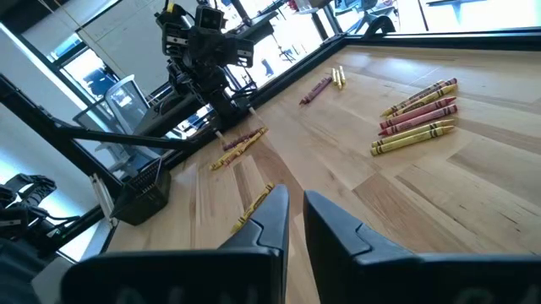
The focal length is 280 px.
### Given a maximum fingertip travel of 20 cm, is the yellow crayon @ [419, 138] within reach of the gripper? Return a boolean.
False

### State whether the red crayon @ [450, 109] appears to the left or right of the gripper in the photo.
right

